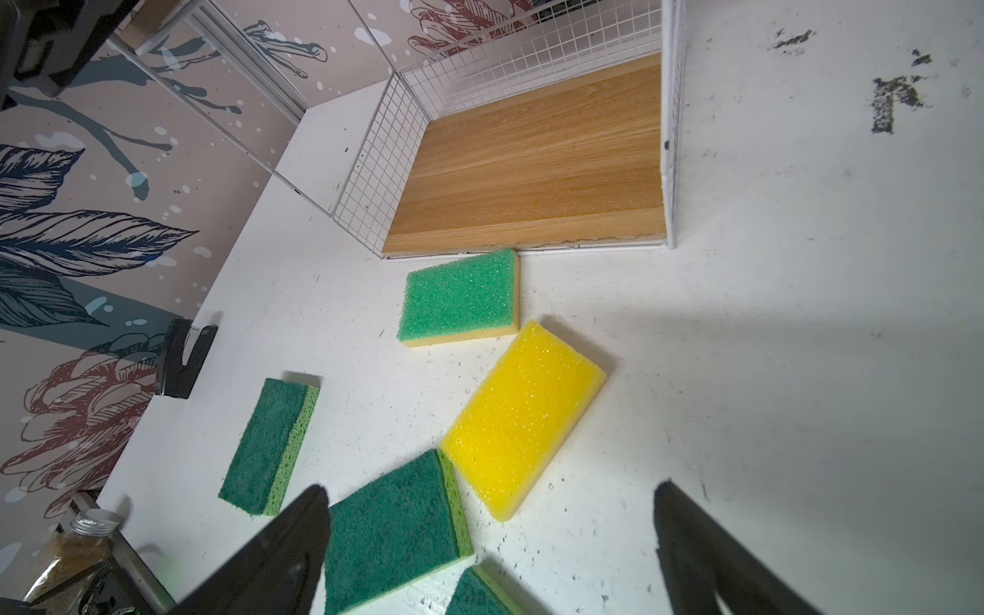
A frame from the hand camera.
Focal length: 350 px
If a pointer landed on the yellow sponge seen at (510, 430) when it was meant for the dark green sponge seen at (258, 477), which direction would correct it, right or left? Left
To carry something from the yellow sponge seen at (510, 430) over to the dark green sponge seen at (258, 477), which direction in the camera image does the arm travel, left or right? Left
